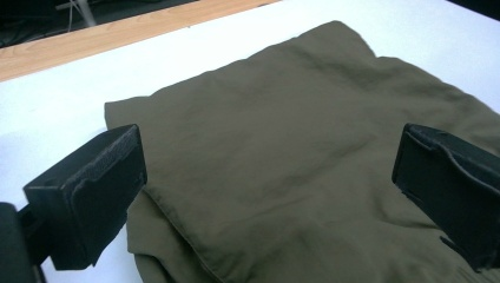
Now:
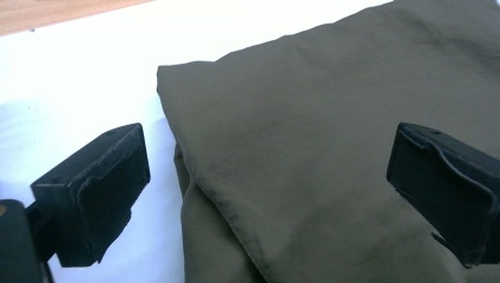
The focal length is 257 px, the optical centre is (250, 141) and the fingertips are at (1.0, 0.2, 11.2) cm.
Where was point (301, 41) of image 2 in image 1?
[218, 75]
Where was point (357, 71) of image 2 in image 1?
[263, 93]
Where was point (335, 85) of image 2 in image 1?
[245, 105]
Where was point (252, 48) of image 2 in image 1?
[180, 83]
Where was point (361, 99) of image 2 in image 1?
[265, 113]
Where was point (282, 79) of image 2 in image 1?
[202, 104]
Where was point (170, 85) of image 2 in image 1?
[114, 116]
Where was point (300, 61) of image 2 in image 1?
[217, 90]
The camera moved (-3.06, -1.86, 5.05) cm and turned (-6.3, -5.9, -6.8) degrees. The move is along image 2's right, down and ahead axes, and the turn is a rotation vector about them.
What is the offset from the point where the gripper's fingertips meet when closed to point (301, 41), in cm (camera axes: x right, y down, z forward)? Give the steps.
In image 1: (218, 75)
Lens distortion: small
Corrected for the turn = (218, 75) rotated by (6.3, 5.9, 6.8) degrees = (254, 43)
Disparity in x = 254 - 301 = -47 px
Pixels from centre = 254 - 250 = 4 px
Depth = (focal length · move right - pixels from centre · move ahead) / disparity = (257 · (-3.06) - 4 · 5.05) / (-47) = (-786.42 - 20.2) / (-47) = -806.62 / (-47) = 17.2 cm
Right of the camera = (x - centre x) · depth / focal length = (301 - 250) · 17.2 / 257 = 3.4 cm
Down from the camera = (y - centre y) · depth / focal length = (41 - 141) · 17.2 / 257 = -6.7 cm
Offset = (right, down, depth) - fingertips = (3.4, -6.7, 17.2) - (1.0, 0.2, 11.2) = (2.4, -6.9, 6.0) cm
Between the fingers? no
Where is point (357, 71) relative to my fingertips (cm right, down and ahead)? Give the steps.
In image 1: (263, 93)
Lens distortion: small
Corrected for the turn = (263, 93) rotated by (6.3, 5.9, 6.8) degrees = (298, 66)
Disparity in x = 298 - 357 = -59 px
Pixels from centre = 298 - 250 = 48 px
Depth = (focal length · move right - pixels from centre · move ahead) / disparity = (257 · (-3.06) - 48 · 5.05) / (-59) = (-786.42 - 242.4) / (-59) = -1028.82 / (-59) = 17.4 cm
Right of the camera = (x - centre x) · depth / focal length = (357 - 250) · 17.4 / 257 = 7.2 cm
Down from the camera = (y - centre y) · depth / focal length = (71 - 141) · 17.4 / 257 = -4.7 cm
Offset = (right, down, depth) - fingertips = (7.2, -4.7, 17.4) - (1.0, 0.2, 11.2) = (6.2, -4.9, 6.2) cm
Between the fingers? no
